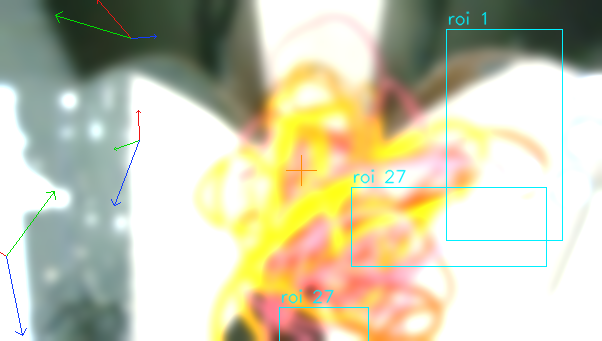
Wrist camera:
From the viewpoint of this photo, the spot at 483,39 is 5 cm away.
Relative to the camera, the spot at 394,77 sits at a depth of 11 cm.
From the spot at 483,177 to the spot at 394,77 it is 32 cm.
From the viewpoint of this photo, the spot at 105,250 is 39 cm away.
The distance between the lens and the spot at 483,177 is 38 cm.
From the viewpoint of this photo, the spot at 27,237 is 38 cm away.
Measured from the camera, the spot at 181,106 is 36 cm away.
